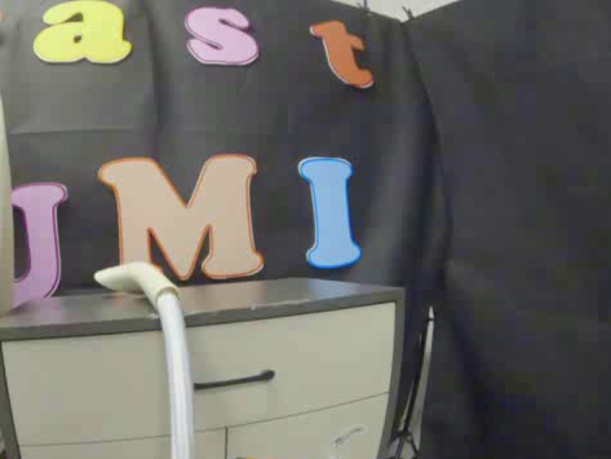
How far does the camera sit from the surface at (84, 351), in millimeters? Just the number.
376
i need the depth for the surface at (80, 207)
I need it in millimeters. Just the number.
767
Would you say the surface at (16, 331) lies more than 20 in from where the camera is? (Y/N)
N.
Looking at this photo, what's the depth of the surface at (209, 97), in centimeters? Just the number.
94.2
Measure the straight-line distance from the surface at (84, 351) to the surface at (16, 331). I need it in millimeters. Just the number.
78
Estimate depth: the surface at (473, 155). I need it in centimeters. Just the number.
118.6
